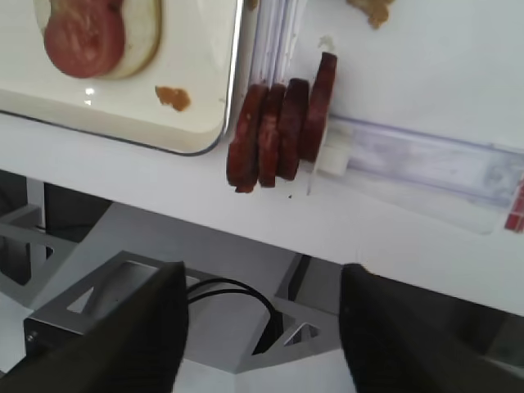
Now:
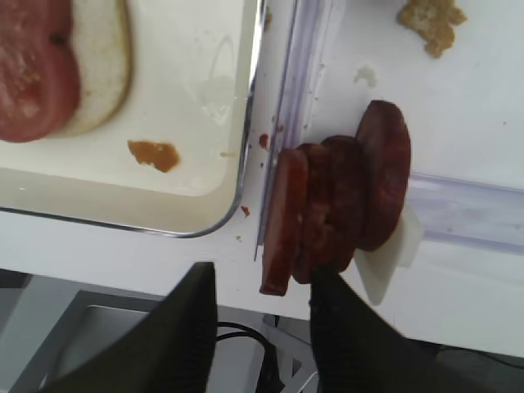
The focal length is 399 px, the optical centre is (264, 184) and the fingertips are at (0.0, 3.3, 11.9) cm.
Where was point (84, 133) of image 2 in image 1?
[125, 77]
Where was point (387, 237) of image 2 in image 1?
[318, 147]
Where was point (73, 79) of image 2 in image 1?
[121, 36]
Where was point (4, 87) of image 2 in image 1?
[76, 38]
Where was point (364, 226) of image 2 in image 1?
[300, 134]
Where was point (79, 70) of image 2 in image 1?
[125, 30]
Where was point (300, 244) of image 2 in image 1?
[256, 144]
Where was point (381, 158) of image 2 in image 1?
[314, 85]
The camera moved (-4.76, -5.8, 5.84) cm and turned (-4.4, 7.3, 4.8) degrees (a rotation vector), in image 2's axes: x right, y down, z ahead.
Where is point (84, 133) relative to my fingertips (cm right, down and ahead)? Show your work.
In image 1: (125, 77)
Lens distortion: small
Corrected for the turn = (125, 77) rotated by (4.4, -7.3, -4.8) degrees = (50, 52)
Disparity in y = 52 - 133 = -81 px
Pixels from centre = 52 - 184 = -132 px
Depth = (focal length · move down - pixels from centre · move ahead) / disparity = (399 · (-5.8) - (-132) · 5.84) / (-81) = (-2314.2 - (-770.88)) / (-81) = -1543.32 / (-81) = 19.1 cm
Right of the camera = (x - centre x) · depth / focal length = (84 - 264) · 19.1 / 399 = -8.6 cm
Down from the camera = (y - centre y) · depth / focal length = (133 - 184) · 19.1 / 399 = -2.4 cm
Offset = (right, down, depth) - fingertips = (-8.6, -2.4, 19.1) - (0.0, 3.3, 11.9) = (-8.6, -5.7, 7.2) cm
Between the fingers? no
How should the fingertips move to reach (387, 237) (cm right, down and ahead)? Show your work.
In image 1: (318, 147)
Lens distortion: small
Corrected for the turn = (318, 147) rotated by (4.4, -7.3, -4.8) degrees = (263, 114)
Disparity in x = 263 - 387 = -124 px
Pixels from centre = 263 - 264 = -1 px
Depth = (focal length · move right - pixels from centre · move ahead) / disparity = (399 · (-4.76) - (-1) · 5.84) / (-124) = (-1899.24 - (-5.84)) / (-124) = -1893.4 / (-124) = 15.3 cm
Right of the camera = (x - centre x) · depth / focal length = (387 - 264) · 15.3 / 399 = 4.7 cm
Down from the camera = (y - centre y) · depth / focal length = (237 - 184) · 15.3 / 399 = 2.0 cm
Offset = (right, down, depth) - fingertips = (4.7, 2.0, 15.3) - (0.0, 3.3, 11.9) = (4.7, -1.3, 3.4) cm
Between the fingers? no
